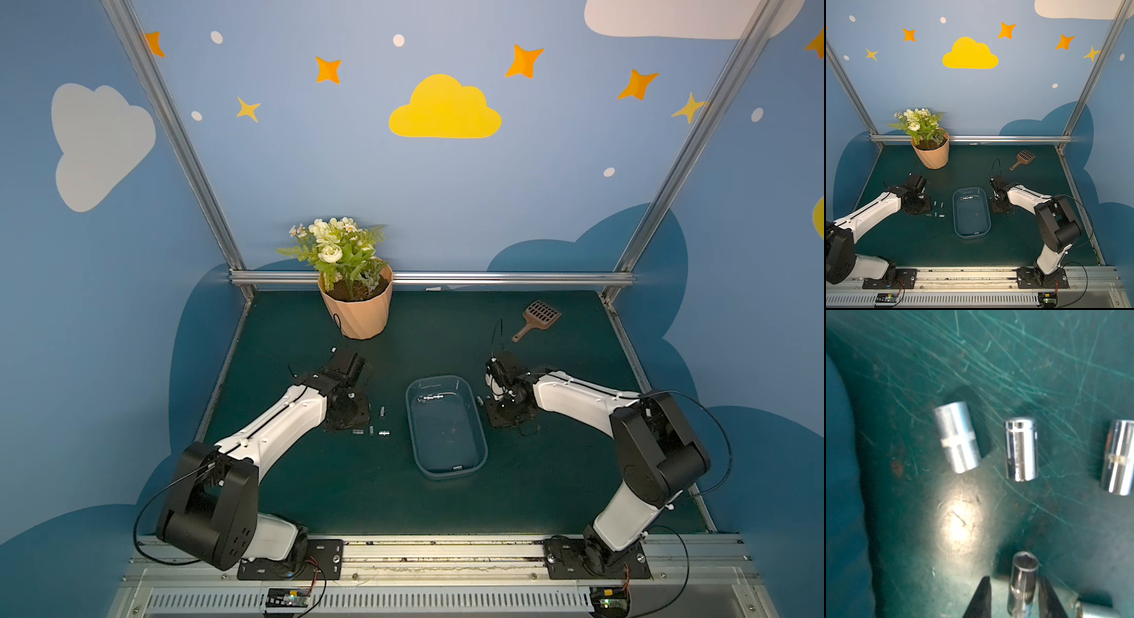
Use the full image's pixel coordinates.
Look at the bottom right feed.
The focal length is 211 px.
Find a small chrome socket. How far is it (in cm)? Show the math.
Location: (1023, 585)
Opposite edges: (1008, 583), (1035, 587)
Size in pixels = sqrt((1035 - 1008)^2 + (587 - 583)^2) = 27 px
Real size ≈ 1.2 cm
Distance from the camera = focal length * real size / size in pixels = 211 * 1.2 / 27 = 9.4 cm
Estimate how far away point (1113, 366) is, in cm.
7.8
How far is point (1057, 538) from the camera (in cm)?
9.6
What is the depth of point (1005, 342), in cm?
7.8
